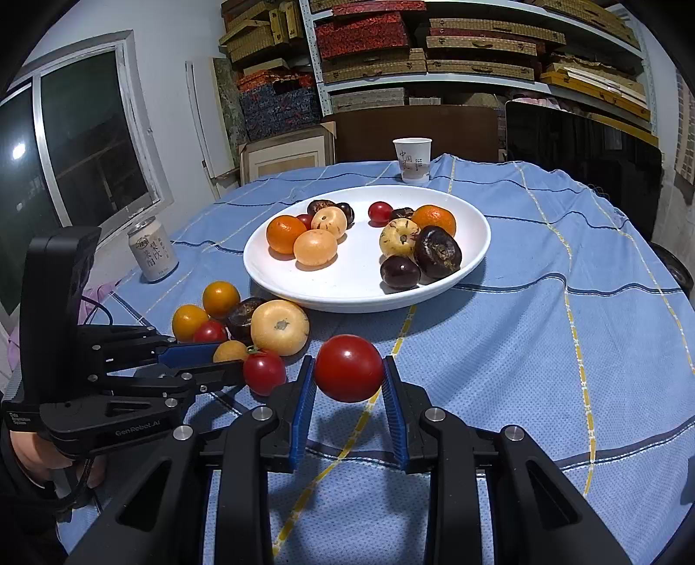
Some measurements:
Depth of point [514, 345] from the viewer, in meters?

0.161 meters

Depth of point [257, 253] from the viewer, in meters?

0.270 meters

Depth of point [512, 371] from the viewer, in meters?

0.149 meters

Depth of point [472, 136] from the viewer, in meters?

1.000 meters

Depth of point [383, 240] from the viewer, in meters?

0.236 meters

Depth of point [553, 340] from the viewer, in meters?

0.158 meters

